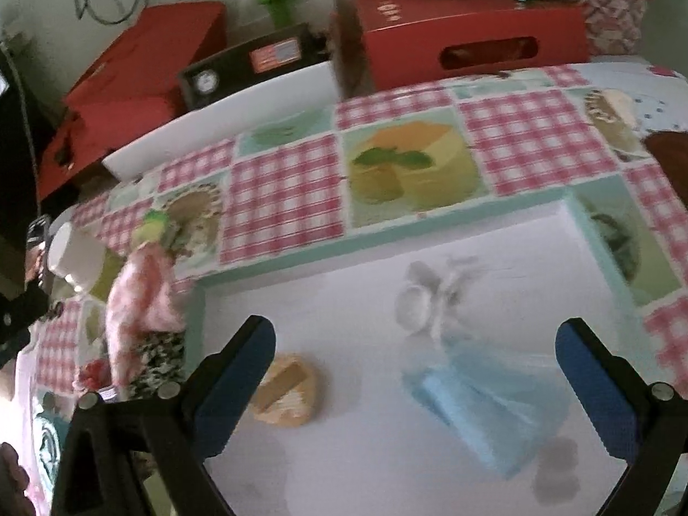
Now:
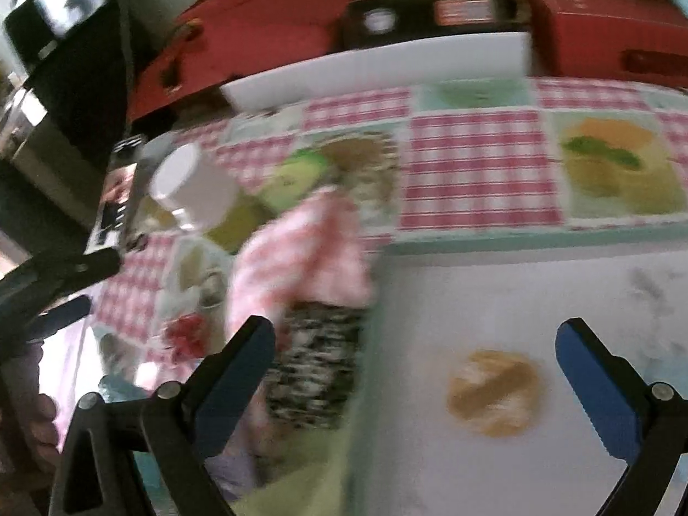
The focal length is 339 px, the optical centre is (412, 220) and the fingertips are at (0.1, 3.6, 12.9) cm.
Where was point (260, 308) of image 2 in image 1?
[118, 340]
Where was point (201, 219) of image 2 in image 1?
[84, 281]
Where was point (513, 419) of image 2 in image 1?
[294, 410]
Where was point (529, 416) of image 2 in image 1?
[306, 408]
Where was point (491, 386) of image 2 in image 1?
[273, 384]
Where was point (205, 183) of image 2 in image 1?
[79, 253]
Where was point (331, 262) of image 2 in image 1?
[154, 299]
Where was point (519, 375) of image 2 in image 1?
[295, 374]
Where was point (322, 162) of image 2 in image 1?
[166, 219]
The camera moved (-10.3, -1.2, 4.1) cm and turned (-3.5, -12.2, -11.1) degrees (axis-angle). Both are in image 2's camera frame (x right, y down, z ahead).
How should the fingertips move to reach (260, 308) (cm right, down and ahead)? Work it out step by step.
In image 1: (118, 340)
Lens distortion: too large to triangulate
Estimated depth ≈ 17.2 cm
Right of the camera ≈ -8.5 cm
Down from the camera ≈ 4.9 cm
Offset = (right, down, depth) − fingertips = (-8.5, 4.9, 17.2) − (0.1, 3.6, 12.9) = (-8.6, 1.3, 4.3) cm
Is that point where the fingertips would close? no
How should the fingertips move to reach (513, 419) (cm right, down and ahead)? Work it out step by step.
In image 1: (294, 410)
Lens distortion: too large to triangulate
Estimated depth ≈ 14.8 cm
Right of the camera ≈ 5.2 cm
Down from the camera ≈ 10.3 cm
Offset = (right, down, depth) − fingertips = (5.2, 10.3, 14.8) − (0.1, 3.6, 12.9) = (5.1, 6.7, 1.9) cm
Is that point where the fingertips would close? no
